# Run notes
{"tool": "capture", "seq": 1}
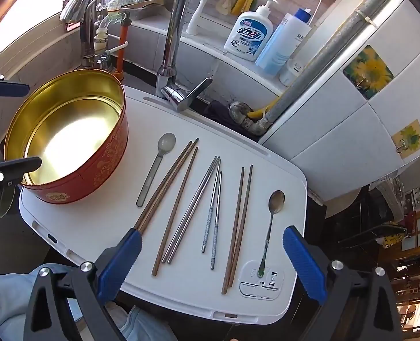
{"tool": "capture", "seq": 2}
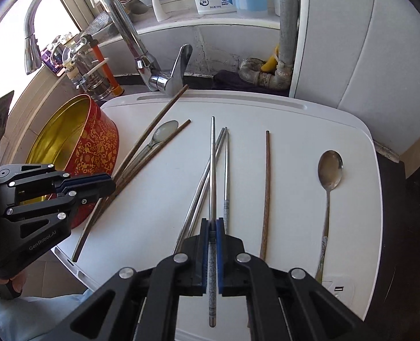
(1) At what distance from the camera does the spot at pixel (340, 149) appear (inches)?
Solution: 8.0
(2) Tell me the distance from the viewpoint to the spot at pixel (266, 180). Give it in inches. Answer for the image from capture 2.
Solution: 8.1
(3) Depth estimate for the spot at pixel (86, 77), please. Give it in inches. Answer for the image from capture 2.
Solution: 11.3
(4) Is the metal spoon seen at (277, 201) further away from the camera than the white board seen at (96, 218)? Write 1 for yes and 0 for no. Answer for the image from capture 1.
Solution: 1
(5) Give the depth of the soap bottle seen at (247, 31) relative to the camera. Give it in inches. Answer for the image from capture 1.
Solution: 12.4
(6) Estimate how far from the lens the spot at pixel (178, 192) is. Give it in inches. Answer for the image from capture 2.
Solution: 8.7
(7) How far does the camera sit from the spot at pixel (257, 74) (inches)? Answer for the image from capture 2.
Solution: 11.9
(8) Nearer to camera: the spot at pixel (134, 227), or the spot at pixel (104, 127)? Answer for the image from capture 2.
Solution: spot at pixel (134, 227)
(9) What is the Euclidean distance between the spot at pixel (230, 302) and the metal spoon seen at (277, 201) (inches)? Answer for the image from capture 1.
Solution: 8.5
